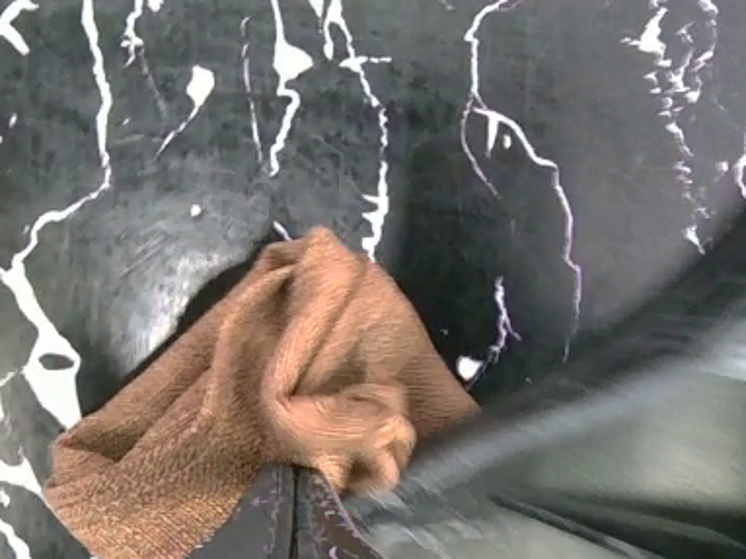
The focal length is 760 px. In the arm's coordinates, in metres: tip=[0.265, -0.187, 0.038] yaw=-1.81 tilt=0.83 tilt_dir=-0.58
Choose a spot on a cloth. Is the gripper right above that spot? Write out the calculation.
Cloth: at (314, 367)
Spot straight below the gripper: (260, 464)
Offset right in the picture ≈ 0.005 m
Offset up in the picture ≈ 0.024 m
Picture right, in the arm's axes = (cos(yaw), sin(yaw)) = (cos(-1.81), sin(-1.81)) = (-0.237, -0.972)
Picture up, in the arm's axes = (-sin(yaw), cos(yaw)) = (0.972, -0.237)
Move = offset right · picture right + offset up · picture up = 0.005 · (-0.237, -0.972) + 0.024 · (0.972, -0.237) = (0.022, -0.011) m
New position = tip + move = (0.265, -0.187) + (0.022, -0.011) = (0.287, -0.198) m
Distance to move = √(0.022² + (-0.011)²) = 0.025 m
Lined up (within 0.02 m)? 0.025 ≥ 0.02, so no
